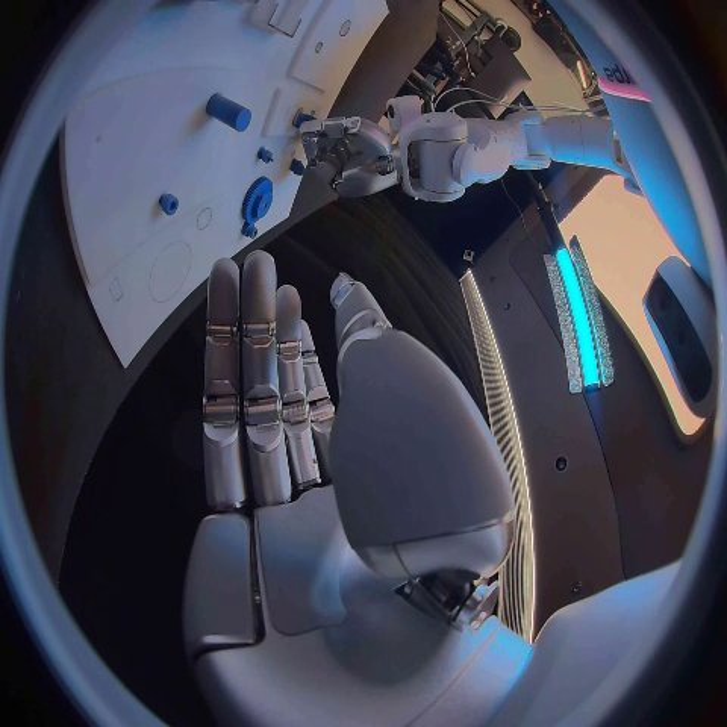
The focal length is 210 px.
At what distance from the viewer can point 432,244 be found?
2483 mm

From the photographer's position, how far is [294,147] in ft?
0.806

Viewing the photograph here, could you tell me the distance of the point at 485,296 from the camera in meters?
2.064

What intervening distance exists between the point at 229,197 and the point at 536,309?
2066mm

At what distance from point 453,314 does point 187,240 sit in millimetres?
2032

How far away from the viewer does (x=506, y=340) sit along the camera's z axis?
1.532 metres

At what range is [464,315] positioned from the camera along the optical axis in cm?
204.4

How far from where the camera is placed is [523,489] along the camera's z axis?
888mm

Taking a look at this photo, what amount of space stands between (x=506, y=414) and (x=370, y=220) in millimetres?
1667

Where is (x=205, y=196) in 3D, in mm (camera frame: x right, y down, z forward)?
(-163, -143, 152)

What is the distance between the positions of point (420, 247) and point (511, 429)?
1766mm

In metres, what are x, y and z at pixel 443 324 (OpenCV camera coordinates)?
(0.683, -0.249, 1.543)

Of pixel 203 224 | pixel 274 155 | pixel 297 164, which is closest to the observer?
pixel 203 224

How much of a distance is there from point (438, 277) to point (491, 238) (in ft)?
4.033

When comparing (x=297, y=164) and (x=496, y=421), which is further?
(x=496, y=421)

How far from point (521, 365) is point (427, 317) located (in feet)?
2.729

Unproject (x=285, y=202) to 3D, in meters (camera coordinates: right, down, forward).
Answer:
(-0.146, -0.261, 0.346)

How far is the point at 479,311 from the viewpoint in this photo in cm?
202.3

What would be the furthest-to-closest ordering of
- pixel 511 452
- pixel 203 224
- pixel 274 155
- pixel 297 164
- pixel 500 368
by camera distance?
pixel 500 368
pixel 511 452
pixel 297 164
pixel 274 155
pixel 203 224

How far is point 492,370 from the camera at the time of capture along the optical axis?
5.003 feet

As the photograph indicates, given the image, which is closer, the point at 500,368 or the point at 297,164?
the point at 297,164

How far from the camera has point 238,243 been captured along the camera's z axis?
10.90 inches
